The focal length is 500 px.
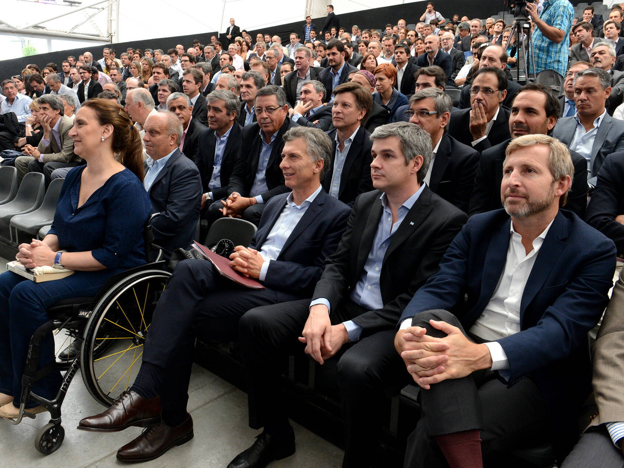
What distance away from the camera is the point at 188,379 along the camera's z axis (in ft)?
6.59

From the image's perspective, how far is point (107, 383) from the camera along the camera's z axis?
8.31ft

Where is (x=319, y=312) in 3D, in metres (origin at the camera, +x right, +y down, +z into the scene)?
(0.03, 0.29, 1.87)

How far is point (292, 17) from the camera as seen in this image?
53.1 feet

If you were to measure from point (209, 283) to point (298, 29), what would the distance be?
14232 mm

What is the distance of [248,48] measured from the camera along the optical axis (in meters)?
11.2

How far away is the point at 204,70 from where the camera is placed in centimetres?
717

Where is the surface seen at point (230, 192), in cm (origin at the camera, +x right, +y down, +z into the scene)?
(-61, -31, 371)

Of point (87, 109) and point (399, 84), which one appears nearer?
point (87, 109)

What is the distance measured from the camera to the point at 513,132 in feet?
8.33

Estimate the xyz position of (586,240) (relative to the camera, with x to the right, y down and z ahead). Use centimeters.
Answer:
(84, 2, 155)

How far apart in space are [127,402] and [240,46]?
9.84 metres

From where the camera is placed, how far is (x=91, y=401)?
2.38 m

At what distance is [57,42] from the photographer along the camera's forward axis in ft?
61.8

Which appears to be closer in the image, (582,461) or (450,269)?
(582,461)

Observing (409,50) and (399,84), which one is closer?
(399,84)

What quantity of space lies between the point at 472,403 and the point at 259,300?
102 cm

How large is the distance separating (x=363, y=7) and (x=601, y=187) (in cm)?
1473

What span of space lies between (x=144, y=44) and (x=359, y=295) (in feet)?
52.8

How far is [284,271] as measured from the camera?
7.09 feet

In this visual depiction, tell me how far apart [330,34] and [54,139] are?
9.07m

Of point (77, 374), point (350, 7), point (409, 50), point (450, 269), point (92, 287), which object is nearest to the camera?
point (450, 269)

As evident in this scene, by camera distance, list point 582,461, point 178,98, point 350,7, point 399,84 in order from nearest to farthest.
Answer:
point 582,461 < point 178,98 < point 399,84 < point 350,7
